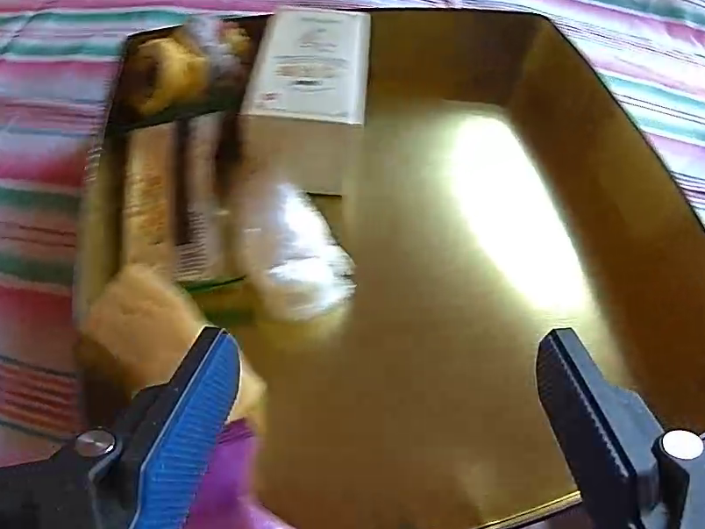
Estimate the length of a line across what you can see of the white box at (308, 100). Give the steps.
Actual size ≈ 5.6 cm
Edge pixels: (244, 96), (365, 105)
Size in the image = sqrt((365 - 244)^2 + (105 - 96)^2) = 121 px
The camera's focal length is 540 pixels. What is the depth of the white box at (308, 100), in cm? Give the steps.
Distance = focal length * actual size / size in the image = 540 * 5.6 / 121 = 25.0 cm
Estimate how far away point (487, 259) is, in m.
0.27
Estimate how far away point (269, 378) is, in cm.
21.7
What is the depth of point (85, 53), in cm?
33.8
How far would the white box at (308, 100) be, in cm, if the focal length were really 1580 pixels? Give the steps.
Distance = focal length * actual size / size in the image = 1580 * 5.6 / 121 = 73.1 cm
